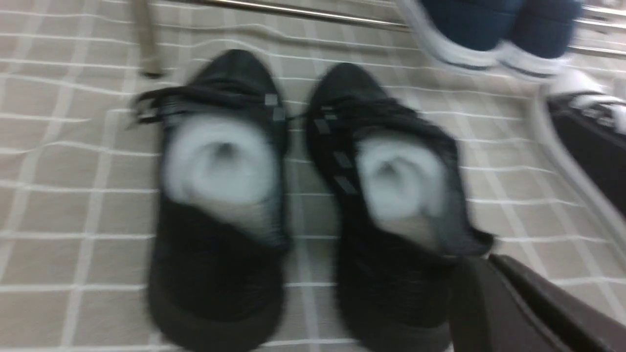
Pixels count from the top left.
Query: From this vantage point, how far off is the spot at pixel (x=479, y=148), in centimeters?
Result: about 43.8 cm
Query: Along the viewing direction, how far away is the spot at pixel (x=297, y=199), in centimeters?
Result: about 35.5 cm
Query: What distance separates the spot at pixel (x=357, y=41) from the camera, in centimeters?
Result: about 52.4 cm
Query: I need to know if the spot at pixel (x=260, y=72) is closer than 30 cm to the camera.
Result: no
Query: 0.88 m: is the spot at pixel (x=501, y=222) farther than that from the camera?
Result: no
